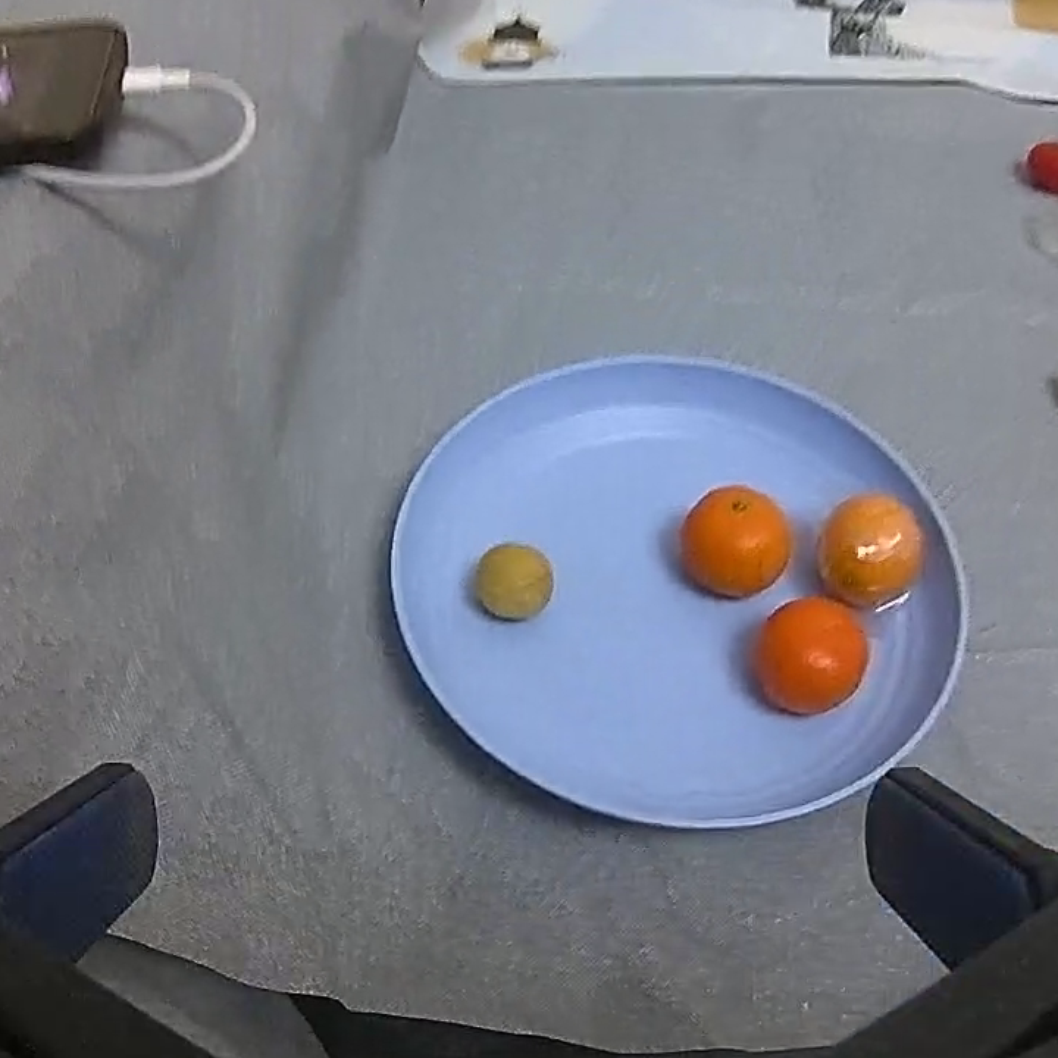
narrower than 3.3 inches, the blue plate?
No
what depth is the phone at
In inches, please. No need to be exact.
12
